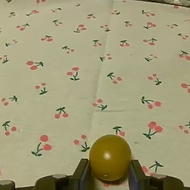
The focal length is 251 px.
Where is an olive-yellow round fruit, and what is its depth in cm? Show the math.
Location: (109, 157)
Opposite edges: (102, 181), (116, 135)
Size in pixels = sqrt((116 - 102)^2 + (181 - 135)^2) = 48 px
True size ≈ 3.0 cm
Distance from the camera = focal length * true size / size in pixels = 251 * 3.0 / 48 = 15.7 cm
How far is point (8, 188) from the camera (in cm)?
8.8
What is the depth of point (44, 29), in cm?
27.4
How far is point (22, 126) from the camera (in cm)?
18.7
